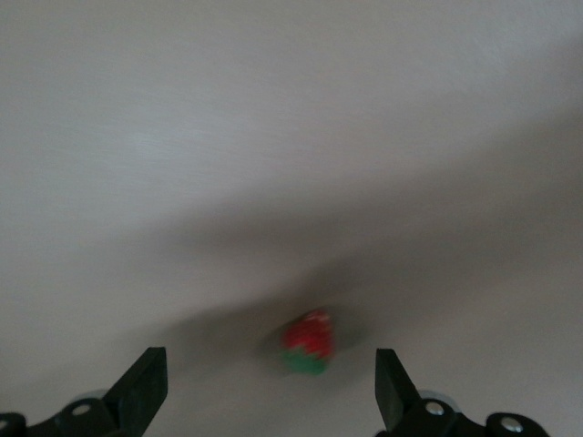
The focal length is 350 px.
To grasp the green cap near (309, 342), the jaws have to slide right.
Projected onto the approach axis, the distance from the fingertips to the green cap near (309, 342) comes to 3.6 centimetres.
